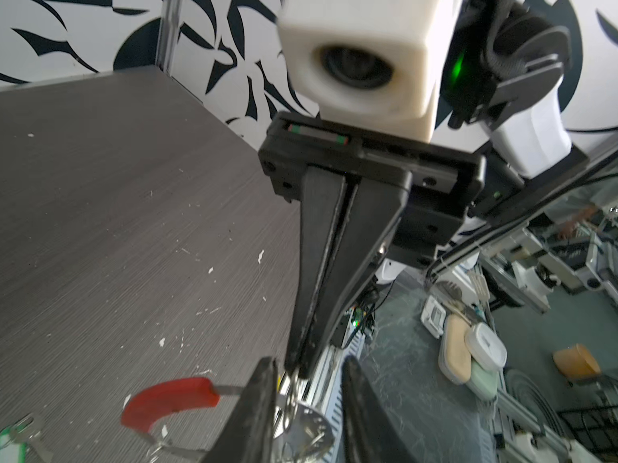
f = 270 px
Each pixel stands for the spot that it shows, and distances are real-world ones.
**Question:** Straight-line distance, the spot at pixel 291,182 to the spot at pixel 411,253?
**Answer:** ~0.076 m.

**Question:** Report the depth value at the spot at pixel 235,214.
**Answer:** ~0.609 m.

**Question:** Can you tell how far the spot at pixel 291,182 is from the camera?
**Answer:** ~0.138 m.

**Question:** What is the depth value of the spot at pixel 255,254?
**Answer:** ~0.581 m.

